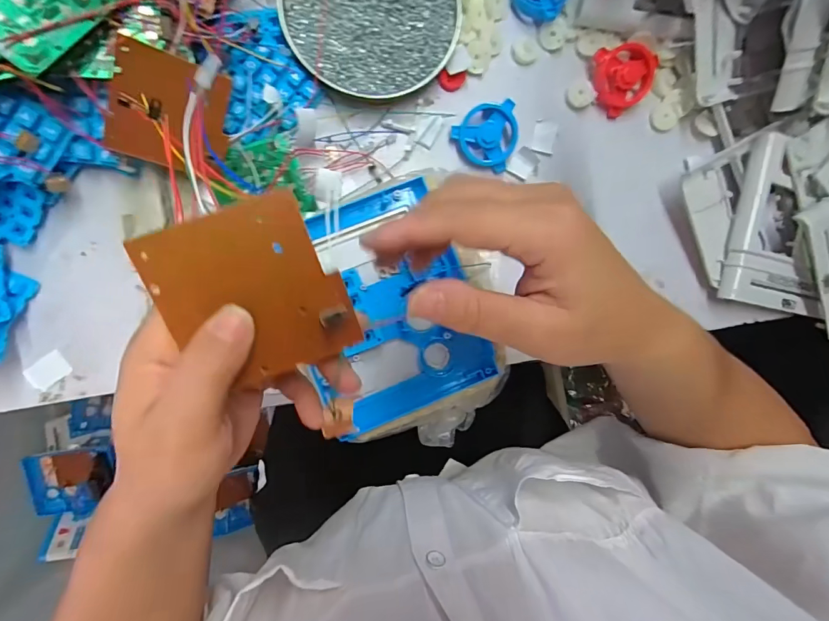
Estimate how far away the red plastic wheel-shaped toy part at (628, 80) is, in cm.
36.6
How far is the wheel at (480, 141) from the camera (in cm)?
35.7
